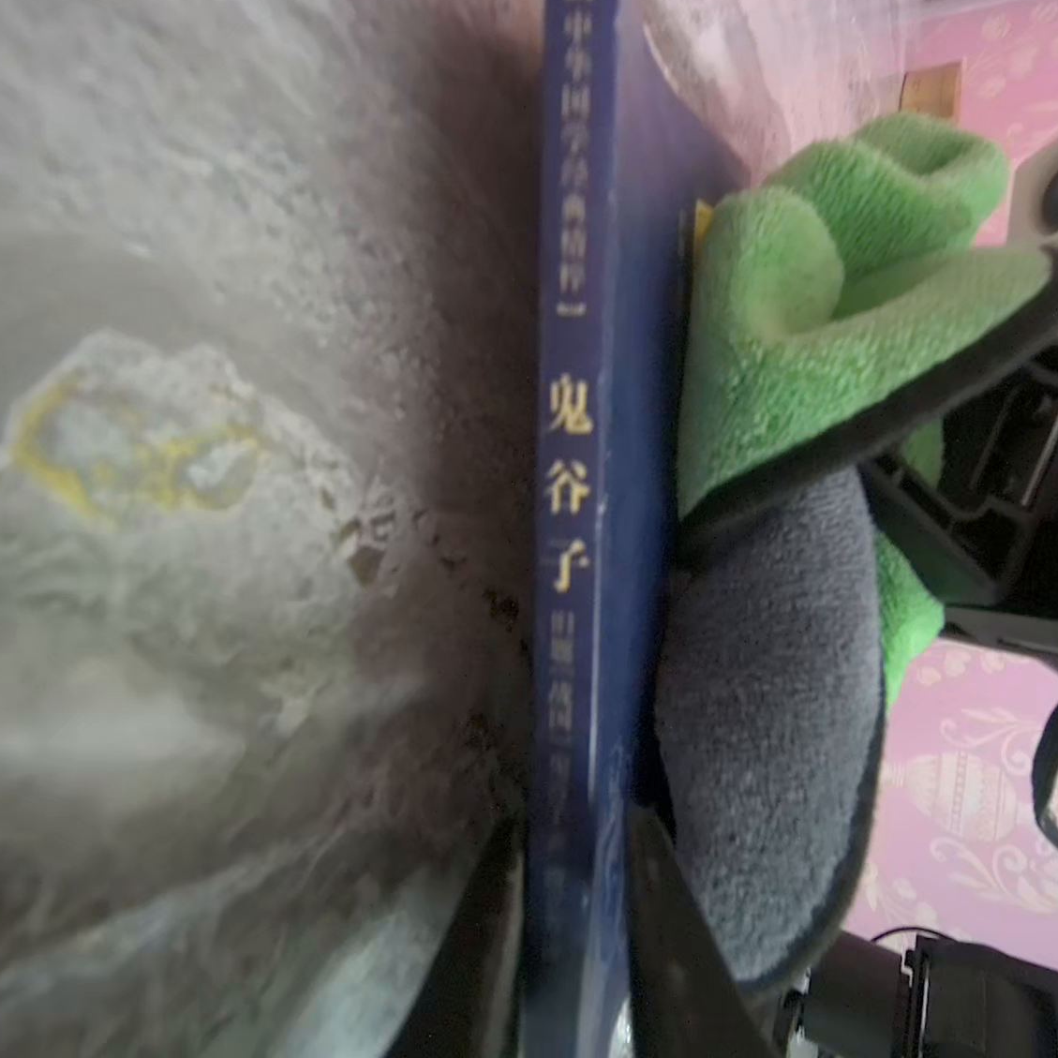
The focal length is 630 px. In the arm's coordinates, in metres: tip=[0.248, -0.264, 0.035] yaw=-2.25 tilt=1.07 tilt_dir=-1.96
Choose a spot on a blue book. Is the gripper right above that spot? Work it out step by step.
Blue book: pixel (576, 479)
Going straight down, the gripper lands at: (461, 791)
Offset right in the picture ≈ -0.006 m, ignoring height (the point only appears right of the landing spot because of the viewpoint)
Offset up in the picture ≈ 0.054 m
Picture right, in the arm's axes = (cos(yaw), sin(yaw)) = (cos(-2.25), sin(-2.25)) = (-0.628, -0.778)
Picture up, in the arm's axes = (-sin(yaw), cos(yaw)) = (0.778, -0.628)
Move = offset right × picture right + offset up × picture up = -0.006 × (-0.628, -0.778) + 0.054 × (0.778, -0.628) = (0.046, -0.029) m
Goal = tip + move = (0.248, -0.264) + (0.046, -0.029) = (0.294, -0.293) m
Distance to move = √(0.046² + (-0.029)²) = 0.054 m
Lined up (within 0.02 m)? 0.054 ≥ 0.02, so no
